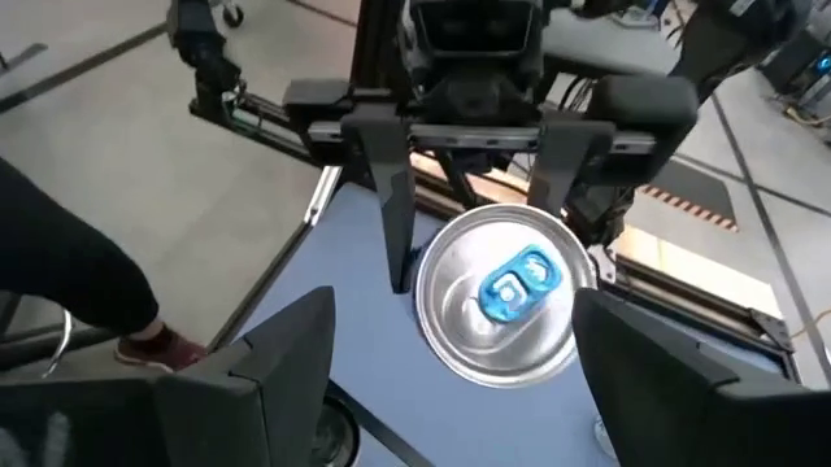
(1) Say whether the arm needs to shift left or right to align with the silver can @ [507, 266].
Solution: Right
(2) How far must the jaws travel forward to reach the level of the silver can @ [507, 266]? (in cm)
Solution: 1.3 cm
